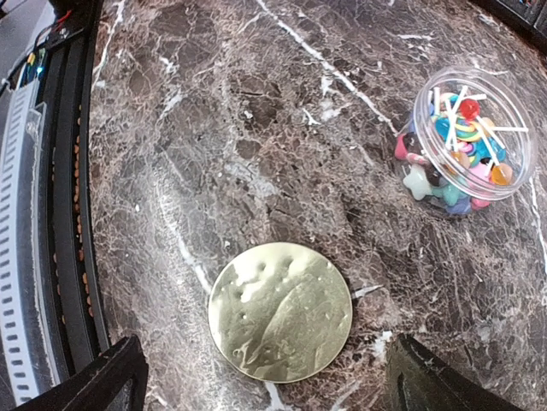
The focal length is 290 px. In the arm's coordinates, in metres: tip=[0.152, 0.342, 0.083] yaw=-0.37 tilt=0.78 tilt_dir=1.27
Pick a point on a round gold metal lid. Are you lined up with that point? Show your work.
Round gold metal lid: at (279, 301)
Where the gripper would land, going straight down: (274, 335)
Error right in the image ≈ 0.003 m
Error up in the image ≈ 0.019 m
Image right, in the arm's axes = (cos(yaw), sin(yaw)) = (cos(-0.37), sin(-0.37)) = (0.932, -0.362)
Image up, in the arm's axes = (-sin(yaw), cos(yaw)) = (0.362, 0.932)
Move = error right × image right + error up × image up = 0.003 × (0.932, -0.362) + 0.019 × (0.362, 0.932) = (0.010, 0.017) m
Goal = tip + move = (0.152, 0.342) + (0.010, 0.017) = (0.162, 0.359) m
Distance to move = √(0.010² + 0.017²) = 0.01972 m
Lined up (within 0.02 m)? 0.01972 < 0.02, so yes
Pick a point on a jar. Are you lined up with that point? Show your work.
Jar: at (466, 149)
Where the gripper would land, going straight down: (274, 335)
Error right in the image ≈ 0.119 m
Error up in the image ≈ 0.099 m
Image right, in the arm's axes = (cos(yaw), sin(yaw)) = (cos(-0.37), sin(-0.37)) = (0.932, -0.362)
Image up, in the arm's axes = (-sin(yaw), cos(yaw)) = (0.362, 0.932)
Move = error right × image right + error up × image up = 0.119 × (0.932, -0.362) + 0.099 × (0.362, 0.932) = (0.147, 0.049) m
Goal = tip + move = (0.152, 0.342) + (0.147, 0.049) = (0.299, 0.391) m
Distance to move = √(0.147² + 0.049²) = 0.155 m
Lined up (within 0.02 m)? 0.155 ≥ 0.02, so no
